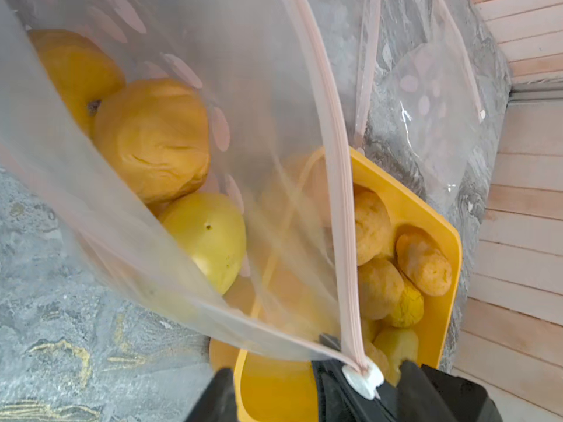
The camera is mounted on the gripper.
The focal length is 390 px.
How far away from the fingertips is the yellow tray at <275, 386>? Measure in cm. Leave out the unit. 32.6
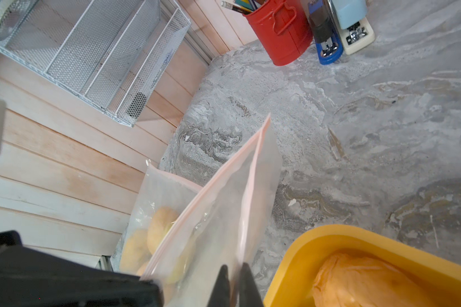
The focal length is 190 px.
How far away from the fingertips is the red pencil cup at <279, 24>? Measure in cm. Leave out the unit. 38.7
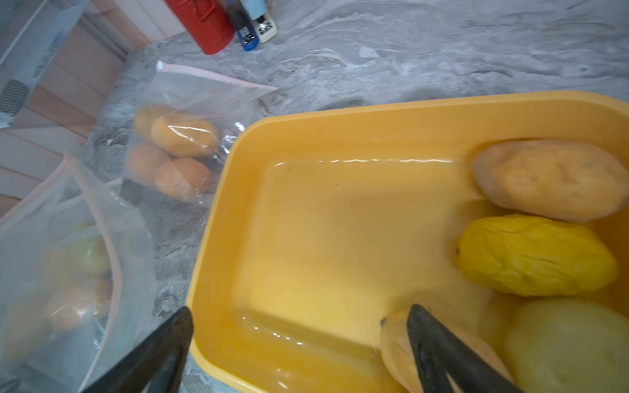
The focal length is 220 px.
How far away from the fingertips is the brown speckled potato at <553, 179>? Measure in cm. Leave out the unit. 20.4
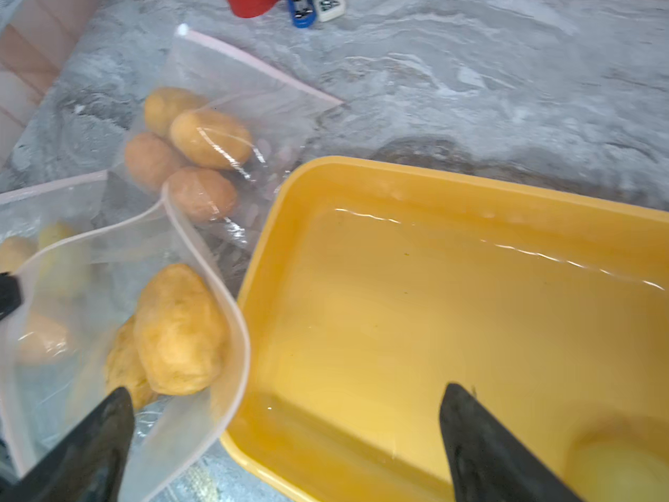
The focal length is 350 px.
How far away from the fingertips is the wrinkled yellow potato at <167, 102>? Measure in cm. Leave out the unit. 39.8
